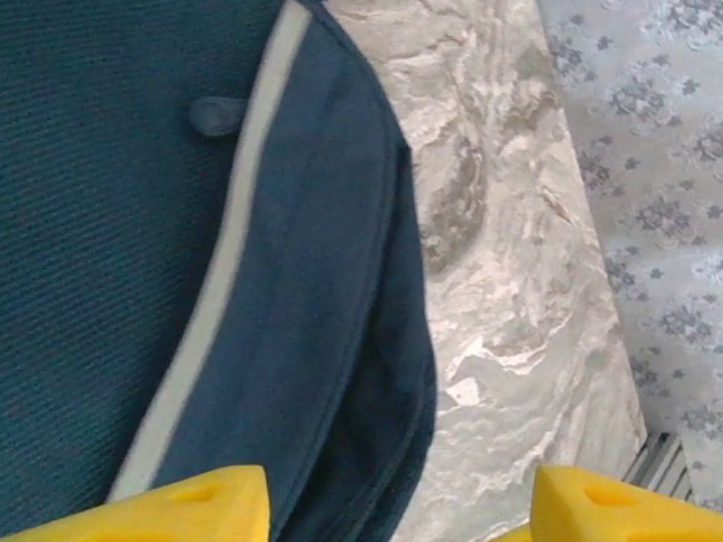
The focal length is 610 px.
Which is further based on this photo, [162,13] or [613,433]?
[613,433]

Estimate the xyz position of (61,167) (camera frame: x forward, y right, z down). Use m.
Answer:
(0.186, -0.090, -0.031)

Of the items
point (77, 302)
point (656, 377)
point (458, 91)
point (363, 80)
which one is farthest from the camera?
point (656, 377)

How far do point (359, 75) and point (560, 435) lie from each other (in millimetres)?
364

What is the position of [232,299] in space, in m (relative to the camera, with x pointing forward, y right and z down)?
(0.215, -0.045, 0.010)

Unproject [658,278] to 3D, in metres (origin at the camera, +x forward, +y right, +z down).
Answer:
(0.599, 0.297, 0.007)

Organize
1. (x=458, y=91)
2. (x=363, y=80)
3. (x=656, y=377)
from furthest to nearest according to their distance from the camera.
(x=656, y=377) > (x=458, y=91) > (x=363, y=80)

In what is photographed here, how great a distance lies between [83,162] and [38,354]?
0.059m

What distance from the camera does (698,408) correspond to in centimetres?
62.9

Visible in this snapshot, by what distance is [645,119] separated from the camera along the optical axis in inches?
21.78

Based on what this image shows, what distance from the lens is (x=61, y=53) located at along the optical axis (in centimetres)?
18.9

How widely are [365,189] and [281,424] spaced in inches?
3.89

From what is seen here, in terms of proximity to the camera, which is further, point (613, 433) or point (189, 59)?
point (613, 433)

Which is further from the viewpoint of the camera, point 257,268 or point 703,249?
point 703,249

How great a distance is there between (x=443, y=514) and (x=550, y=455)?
0.138 m

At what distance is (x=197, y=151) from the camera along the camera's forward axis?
0.215 metres

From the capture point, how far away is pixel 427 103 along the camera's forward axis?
40.4 cm

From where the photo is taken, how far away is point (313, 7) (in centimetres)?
24.1

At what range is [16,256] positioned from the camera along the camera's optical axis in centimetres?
17.6

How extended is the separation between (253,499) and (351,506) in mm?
184

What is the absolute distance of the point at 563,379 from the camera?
1.647 feet

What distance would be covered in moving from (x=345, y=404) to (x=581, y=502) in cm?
20.4

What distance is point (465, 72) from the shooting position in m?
0.433
